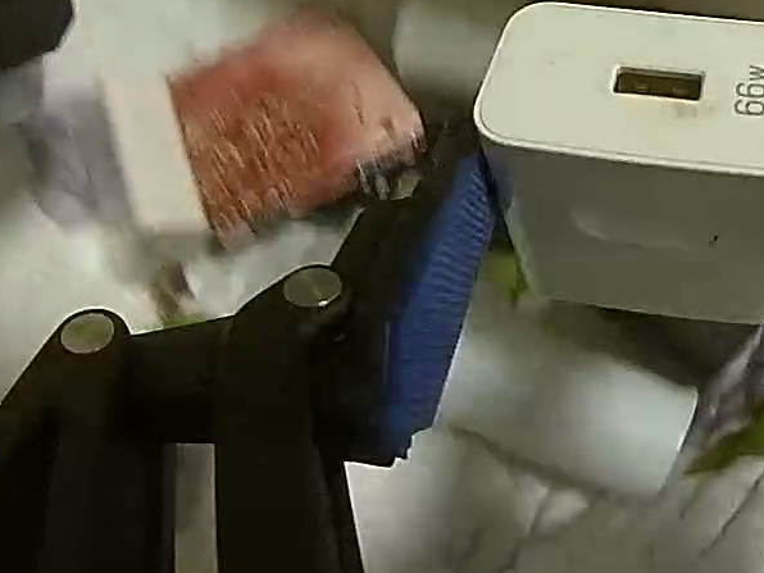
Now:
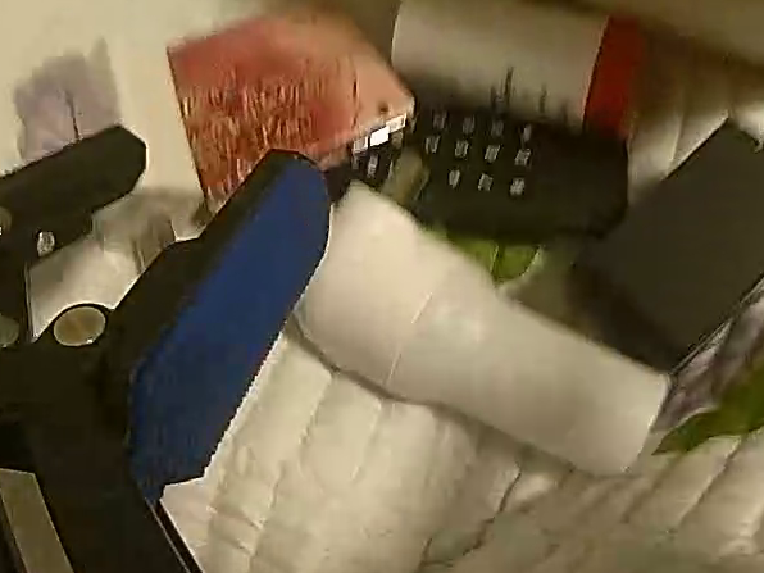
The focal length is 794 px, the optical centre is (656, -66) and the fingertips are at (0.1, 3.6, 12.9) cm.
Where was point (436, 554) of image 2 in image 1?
out of view
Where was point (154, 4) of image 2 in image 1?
[153, 33]
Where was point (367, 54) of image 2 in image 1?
[370, 65]
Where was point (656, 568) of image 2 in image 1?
out of view
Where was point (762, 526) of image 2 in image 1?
out of view
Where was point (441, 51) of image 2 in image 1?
[448, 54]
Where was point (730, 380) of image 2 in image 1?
[763, 392]
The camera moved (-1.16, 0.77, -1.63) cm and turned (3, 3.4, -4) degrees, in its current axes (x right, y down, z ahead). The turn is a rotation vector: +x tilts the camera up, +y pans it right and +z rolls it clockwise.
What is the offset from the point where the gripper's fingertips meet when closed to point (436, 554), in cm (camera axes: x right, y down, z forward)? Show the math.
Same point in image 1: out of view, so can't triangulate
Depth ≈ 15.3 cm
Right of the camera ≈ -5.7 cm
Down from the camera ≈ 16.1 cm
Offset = (right, down, depth) - fingertips = (-5.7, 16.1, 15.3) - (0.1, 3.6, 12.9) = (-5.8, 12.5, 2.4) cm
Between the fingers? no
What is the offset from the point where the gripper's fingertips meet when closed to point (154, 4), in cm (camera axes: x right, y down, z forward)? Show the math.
Same point in image 1: (153, 33)
Lens distortion: significant, but it mostly cancels in the depth
Without the rotation = (153, 33) rotated by (-3, -3.4, 4) degrees = (73, 42)
Disparity in x = 73 - 154 = -81 px
Pixels from centre = 73 - 656 = -583 px
Depth = (focal length · move right - pixels from centre · move ahead) / disparity = (794 · (-1.16) - (-583) · (-1.63)) / (-81) = (-921.04 - 950.29) / (-81) = -1871.33 / (-81) = 23.1 cm
Right of the camera ≈ -17.2 cm
Down from the camera ≈ 2.4 cm
Offset = (right, down, depth) - fingertips = (-17.2, 2.4, 23.1) - (0.1, 3.6, 12.9) = (-17.3, -1.2, 10.2) cm
Between the fingers? no
